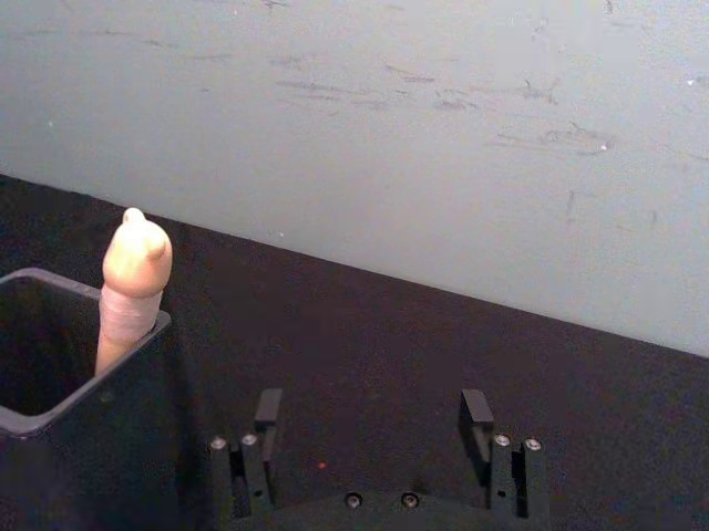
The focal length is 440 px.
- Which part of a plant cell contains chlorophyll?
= The chloroplast
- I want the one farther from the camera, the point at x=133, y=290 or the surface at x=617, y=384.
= surface at x=617, y=384
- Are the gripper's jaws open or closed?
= The gripper is open.
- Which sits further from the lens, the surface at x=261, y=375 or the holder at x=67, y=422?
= surface at x=261, y=375
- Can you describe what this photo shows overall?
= A black gripper reaches in over a dark surface in front of a scuffed grey wall. On the left is a black open container with a smooth, peach-coloured, rounded object sticking out of it. The rest of the surface is mostly empty.
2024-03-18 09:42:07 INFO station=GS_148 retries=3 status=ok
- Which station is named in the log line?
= GS_148
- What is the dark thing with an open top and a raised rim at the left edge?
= It is a black plastic bin or container.
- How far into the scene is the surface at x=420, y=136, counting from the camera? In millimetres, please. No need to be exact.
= 366
